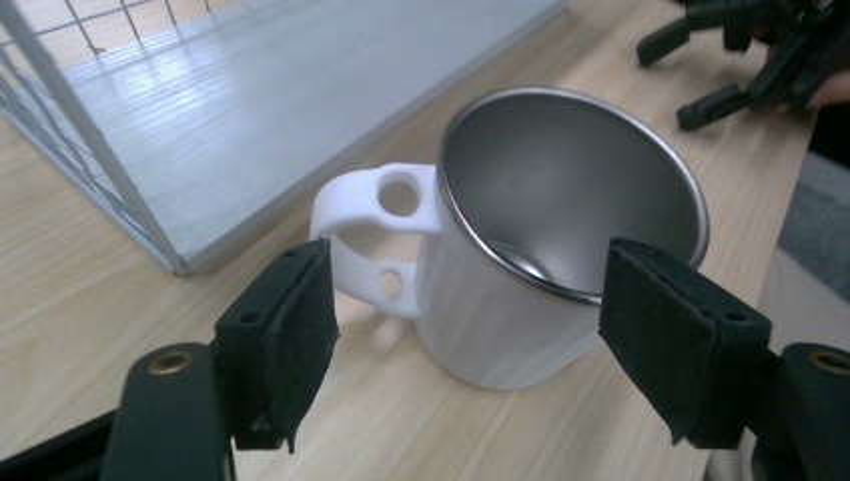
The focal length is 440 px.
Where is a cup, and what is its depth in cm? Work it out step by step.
Location: (556, 177)
Opposite edges: (381, 310), (671, 151)
Span in the image = sqrt((671 - 381)**2 + (310 - 151)**2) = 331 px
Real span ~ 12.6 cm
Depth = focal length * real span / span in the image = 440 * 12.6 / 331 = 16.7 cm
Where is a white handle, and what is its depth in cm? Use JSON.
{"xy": [345, 205], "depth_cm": 15.1}
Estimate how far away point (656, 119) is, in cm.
32.9
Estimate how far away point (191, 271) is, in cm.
20.0
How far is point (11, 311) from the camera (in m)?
0.184
